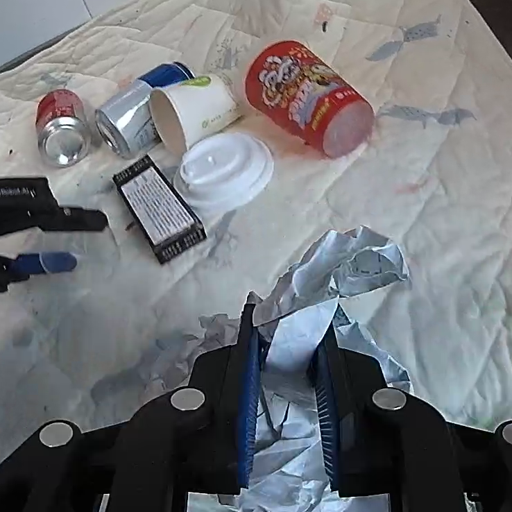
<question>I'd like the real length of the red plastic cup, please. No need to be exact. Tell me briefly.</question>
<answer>Estimated 122 mm.</answer>
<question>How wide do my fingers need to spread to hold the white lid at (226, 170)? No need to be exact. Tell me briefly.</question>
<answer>Just about 84 mm.</answer>
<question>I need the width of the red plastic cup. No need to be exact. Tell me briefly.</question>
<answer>Around 66 mm, I'd say.</answer>
